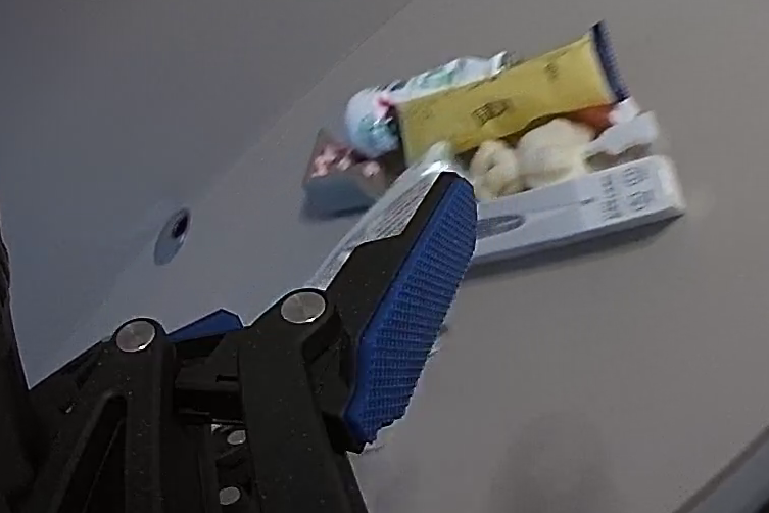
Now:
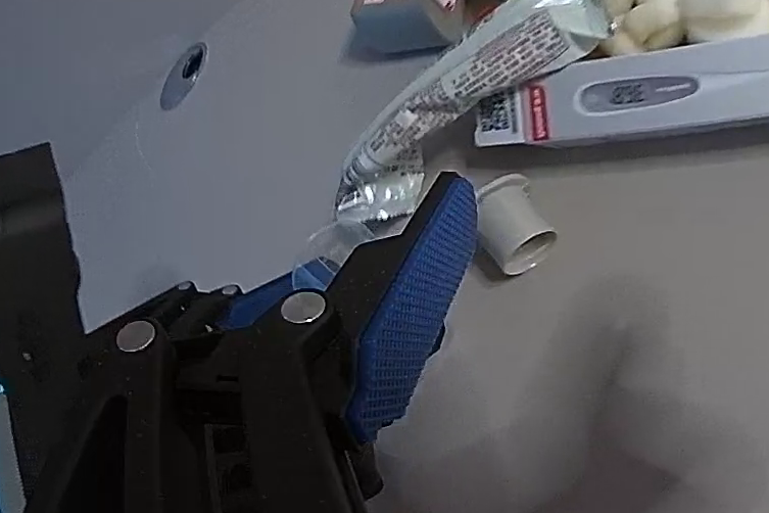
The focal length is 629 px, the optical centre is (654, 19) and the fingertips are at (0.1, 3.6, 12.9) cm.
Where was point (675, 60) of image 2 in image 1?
[512, 203]
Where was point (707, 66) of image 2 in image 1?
[530, 206]
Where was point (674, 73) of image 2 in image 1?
[510, 212]
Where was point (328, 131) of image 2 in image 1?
[293, 272]
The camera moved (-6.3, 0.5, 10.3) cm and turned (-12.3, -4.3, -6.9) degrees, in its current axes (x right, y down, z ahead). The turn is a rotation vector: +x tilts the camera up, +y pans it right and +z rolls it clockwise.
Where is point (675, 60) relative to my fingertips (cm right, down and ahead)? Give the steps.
Same point in image 1: (512, 203)
Lens distortion: too large to triangulate
Depth ≈ 20.9 cm
Right of the camera = (x - centre x) × depth / focal length = (675 - 654) × 20.9 / 629 = 0.7 cm
Down from the camera = (y - centre y) × depth / focal length = (60 - 19) × 20.9 / 629 = 1.4 cm
From the fingertips = (right, down, depth) - fingertips = (0.7, 1.4, 20.9) - (0.1, 3.6, 12.9) = (0.6, -2.2, 8.0) cm
Would the fingertips close on that exact spot? no
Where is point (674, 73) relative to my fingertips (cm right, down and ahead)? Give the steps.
Same point in image 1: (510, 212)
Lens distortion: too large to triangulate
Depth ≈ 20.8 cm
Right of the camera = (x - centre x) × depth / focal length = (674 - 654) × 20.8 / 629 = 0.7 cm
Down from the camera = (y - centre y) × depth / focal length = (73 - 19) × 20.8 / 629 = 1.8 cm
From the fingertips = (right, down, depth) - fingertips = (0.7, 1.8, 20.8) - (0.1, 3.6, 12.9) = (0.6, -1.8, 7.9) cm
Would the fingertips close on that exact spot? no
